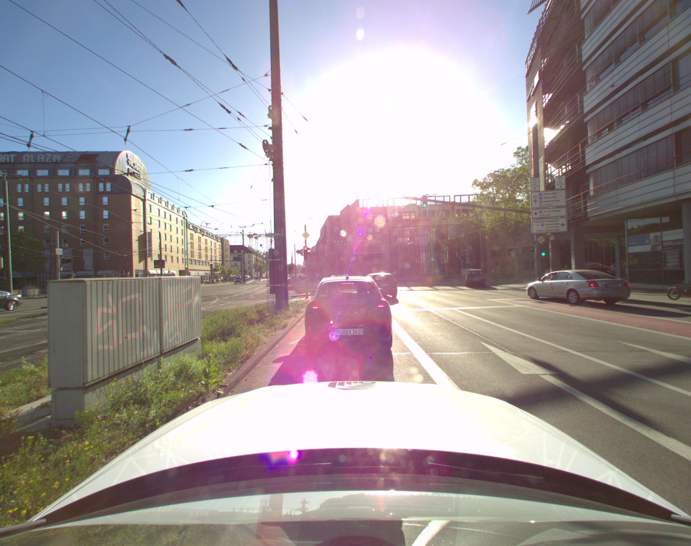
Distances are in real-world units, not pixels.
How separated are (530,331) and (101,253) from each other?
247 feet

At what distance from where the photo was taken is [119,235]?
59867mm

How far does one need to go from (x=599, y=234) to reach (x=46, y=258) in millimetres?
73125

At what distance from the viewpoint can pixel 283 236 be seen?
437 inches

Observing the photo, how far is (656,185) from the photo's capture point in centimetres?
1387

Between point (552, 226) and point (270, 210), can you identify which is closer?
point (270, 210)

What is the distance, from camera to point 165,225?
76.0 metres

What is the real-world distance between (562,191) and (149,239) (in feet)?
244

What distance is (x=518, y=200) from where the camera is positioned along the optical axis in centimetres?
4277

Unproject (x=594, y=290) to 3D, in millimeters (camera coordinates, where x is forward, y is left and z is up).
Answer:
(11457, -9769, -676)

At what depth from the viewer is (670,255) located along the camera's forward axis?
15.5 meters

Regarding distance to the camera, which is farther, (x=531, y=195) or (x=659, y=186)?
(x=531, y=195)

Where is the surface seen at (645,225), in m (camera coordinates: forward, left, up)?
(17.12, -17.64, 2.78)

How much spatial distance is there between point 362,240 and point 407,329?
6782 cm

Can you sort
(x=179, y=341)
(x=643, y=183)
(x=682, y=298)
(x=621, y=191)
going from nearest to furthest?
(x=179, y=341), (x=682, y=298), (x=643, y=183), (x=621, y=191)

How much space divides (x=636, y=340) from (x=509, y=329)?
2.32 meters

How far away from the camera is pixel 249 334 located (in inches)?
268

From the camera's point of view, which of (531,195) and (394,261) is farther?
(394,261)

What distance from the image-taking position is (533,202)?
65.9 ft

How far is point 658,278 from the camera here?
16428 mm

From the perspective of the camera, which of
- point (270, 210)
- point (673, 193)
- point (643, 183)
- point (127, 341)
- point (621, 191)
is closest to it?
point (127, 341)

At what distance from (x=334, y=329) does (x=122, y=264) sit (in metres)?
70.8

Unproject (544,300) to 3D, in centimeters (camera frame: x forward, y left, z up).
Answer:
(1406, -958, -130)
